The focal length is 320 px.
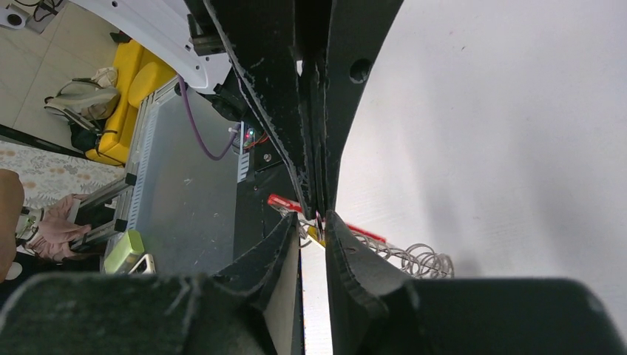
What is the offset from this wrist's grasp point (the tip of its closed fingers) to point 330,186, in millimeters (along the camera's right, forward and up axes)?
(9, -5, 15)

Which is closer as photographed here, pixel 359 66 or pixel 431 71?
pixel 359 66

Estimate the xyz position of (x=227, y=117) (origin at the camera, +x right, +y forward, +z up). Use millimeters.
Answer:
(-144, 533, 106)

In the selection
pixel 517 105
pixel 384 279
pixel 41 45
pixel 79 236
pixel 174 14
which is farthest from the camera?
pixel 41 45

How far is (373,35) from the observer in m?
0.098

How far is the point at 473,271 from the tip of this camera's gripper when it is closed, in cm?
24.8

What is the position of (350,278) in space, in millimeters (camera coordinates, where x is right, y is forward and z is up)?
(9, 75, -23)

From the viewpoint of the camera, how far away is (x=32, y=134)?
7.023 ft

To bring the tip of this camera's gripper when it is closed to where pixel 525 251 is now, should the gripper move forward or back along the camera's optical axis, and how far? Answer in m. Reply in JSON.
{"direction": "forward", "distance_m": 0.153}

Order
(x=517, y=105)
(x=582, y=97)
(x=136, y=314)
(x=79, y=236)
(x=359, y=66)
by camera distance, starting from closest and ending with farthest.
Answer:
(x=136, y=314)
(x=359, y=66)
(x=582, y=97)
(x=517, y=105)
(x=79, y=236)

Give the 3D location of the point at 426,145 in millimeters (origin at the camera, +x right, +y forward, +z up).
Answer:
(141, 399, 44)

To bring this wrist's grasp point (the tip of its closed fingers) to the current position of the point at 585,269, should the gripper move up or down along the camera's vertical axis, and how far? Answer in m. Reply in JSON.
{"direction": "down", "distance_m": 0.060}

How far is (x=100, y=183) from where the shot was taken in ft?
7.667

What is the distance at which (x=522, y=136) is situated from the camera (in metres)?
0.341

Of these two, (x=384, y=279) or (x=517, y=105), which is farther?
(x=517, y=105)

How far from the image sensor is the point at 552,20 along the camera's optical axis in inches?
14.46

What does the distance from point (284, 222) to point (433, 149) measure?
31.2 cm

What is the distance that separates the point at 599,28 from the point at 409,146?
22.7 centimetres

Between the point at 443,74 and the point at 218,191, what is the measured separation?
0.431 metres

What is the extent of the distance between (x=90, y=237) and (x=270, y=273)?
3.098 ft

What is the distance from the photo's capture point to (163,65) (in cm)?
224.6

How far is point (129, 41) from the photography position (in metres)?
2.663

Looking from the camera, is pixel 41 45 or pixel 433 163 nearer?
pixel 433 163

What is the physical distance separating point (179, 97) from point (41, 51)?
2.250 m

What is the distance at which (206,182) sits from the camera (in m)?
0.641

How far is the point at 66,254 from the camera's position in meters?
0.863
